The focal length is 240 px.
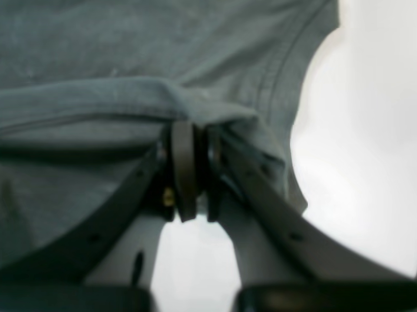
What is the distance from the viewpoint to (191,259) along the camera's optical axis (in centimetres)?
18.9

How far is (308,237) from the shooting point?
59 mm

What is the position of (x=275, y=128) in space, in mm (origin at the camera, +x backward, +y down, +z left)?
(-170, -19, -47)

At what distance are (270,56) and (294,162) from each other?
0.265ft

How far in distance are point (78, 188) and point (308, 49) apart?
19.3 centimetres

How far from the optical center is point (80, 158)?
162mm

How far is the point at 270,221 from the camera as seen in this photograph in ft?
0.206

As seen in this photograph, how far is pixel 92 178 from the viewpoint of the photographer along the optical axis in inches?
6.62

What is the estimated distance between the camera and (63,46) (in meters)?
0.163

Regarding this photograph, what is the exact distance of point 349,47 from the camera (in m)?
0.181

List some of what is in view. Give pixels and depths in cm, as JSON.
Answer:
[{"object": "t-shirt", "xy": [92, 43], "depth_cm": 16.4}]

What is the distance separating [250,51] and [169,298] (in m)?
0.199

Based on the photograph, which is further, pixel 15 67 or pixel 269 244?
pixel 15 67

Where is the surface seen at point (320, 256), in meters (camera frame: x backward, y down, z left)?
(-0.053, 0.022, -0.024)

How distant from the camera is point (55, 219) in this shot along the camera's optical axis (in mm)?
169

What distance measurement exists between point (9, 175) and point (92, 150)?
0.215ft
